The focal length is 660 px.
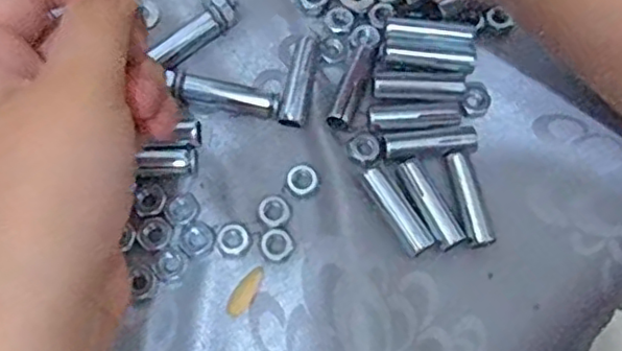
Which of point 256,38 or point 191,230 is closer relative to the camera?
point 191,230

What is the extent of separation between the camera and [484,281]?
0.263 m

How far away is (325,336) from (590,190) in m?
0.128

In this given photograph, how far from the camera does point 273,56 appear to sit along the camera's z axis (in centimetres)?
29.4

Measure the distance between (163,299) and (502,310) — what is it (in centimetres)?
13.4

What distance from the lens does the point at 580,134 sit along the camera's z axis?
28.6 cm

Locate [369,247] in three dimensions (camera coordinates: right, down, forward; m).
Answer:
(0.024, 0.029, 0.264)

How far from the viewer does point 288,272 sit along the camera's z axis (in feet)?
0.853

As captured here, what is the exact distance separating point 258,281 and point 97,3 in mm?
123

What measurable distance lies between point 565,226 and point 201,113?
0.159 meters

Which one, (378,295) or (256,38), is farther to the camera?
(256,38)

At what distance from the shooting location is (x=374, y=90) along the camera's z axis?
0.911ft

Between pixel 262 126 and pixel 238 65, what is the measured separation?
1.27 inches

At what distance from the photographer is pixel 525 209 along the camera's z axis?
0.273m

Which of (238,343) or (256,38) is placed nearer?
(238,343)

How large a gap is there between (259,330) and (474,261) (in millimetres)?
90

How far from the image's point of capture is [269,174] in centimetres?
27.6

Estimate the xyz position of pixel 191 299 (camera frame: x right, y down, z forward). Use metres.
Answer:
(-0.047, 0.049, 0.257)

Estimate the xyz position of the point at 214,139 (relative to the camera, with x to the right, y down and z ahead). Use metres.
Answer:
(-0.041, -0.015, 0.280)

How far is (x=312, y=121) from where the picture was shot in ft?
0.927

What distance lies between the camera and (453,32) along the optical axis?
286 millimetres
